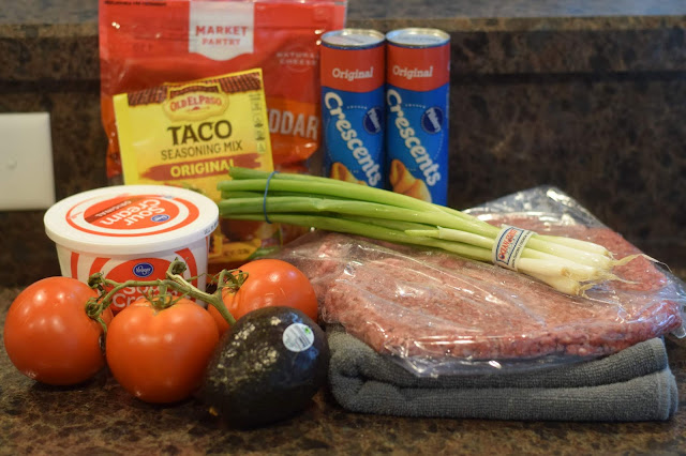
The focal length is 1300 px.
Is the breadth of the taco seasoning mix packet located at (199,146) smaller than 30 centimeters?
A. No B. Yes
B.
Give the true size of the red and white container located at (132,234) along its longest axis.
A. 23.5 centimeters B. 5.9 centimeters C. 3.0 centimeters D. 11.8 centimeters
D.
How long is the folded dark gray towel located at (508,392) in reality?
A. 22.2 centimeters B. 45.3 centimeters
A.
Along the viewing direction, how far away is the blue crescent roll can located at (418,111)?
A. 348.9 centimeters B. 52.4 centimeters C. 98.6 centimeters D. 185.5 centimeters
C.
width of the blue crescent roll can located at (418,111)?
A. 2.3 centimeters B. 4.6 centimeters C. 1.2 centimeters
B.
